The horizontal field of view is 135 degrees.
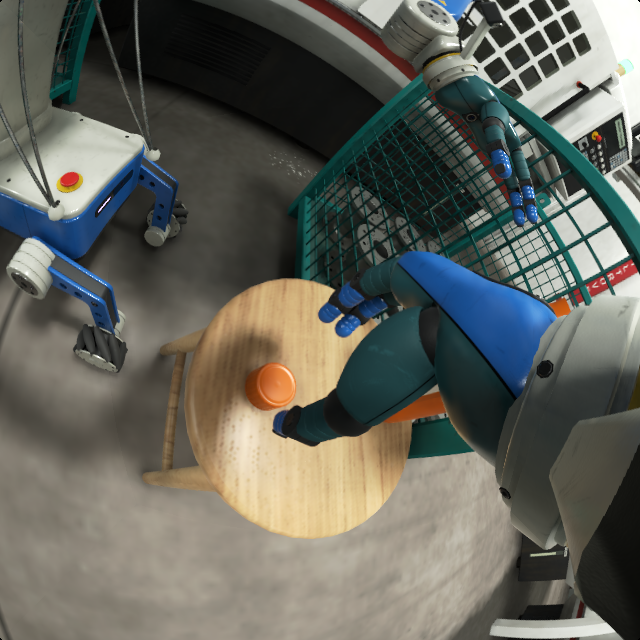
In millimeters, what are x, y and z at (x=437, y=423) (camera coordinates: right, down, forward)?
(159, 140, 326)

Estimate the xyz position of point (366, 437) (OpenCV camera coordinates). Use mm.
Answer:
(53, 133, 285)

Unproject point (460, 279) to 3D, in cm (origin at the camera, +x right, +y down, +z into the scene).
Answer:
(4.6, -1.3, 8.1)

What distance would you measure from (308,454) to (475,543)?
1.67m

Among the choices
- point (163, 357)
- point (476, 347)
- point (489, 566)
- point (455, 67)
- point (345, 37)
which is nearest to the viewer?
point (476, 347)

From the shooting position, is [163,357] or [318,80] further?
[318,80]

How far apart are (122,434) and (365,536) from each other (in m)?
0.78

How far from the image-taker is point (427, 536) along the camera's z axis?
0.84 meters

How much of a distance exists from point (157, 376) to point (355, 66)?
1.40 m

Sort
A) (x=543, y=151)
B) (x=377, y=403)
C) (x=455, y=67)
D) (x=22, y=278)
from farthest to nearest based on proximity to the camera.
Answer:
(x=543, y=151)
(x=22, y=278)
(x=455, y=67)
(x=377, y=403)

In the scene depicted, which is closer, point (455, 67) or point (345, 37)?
point (455, 67)

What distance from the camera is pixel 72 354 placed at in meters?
0.43

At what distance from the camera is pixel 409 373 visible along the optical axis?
81 mm

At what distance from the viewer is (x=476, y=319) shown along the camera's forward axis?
63 mm

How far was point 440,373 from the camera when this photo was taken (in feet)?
0.23

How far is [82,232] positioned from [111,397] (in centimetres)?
36.3

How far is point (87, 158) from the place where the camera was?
0.916 ft

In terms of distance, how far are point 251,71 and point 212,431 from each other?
1496mm

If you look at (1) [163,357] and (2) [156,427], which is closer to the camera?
(2) [156,427]

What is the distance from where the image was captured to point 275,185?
1.09 metres

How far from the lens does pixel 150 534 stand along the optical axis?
1.249 ft

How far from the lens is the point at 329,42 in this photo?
70.3cm
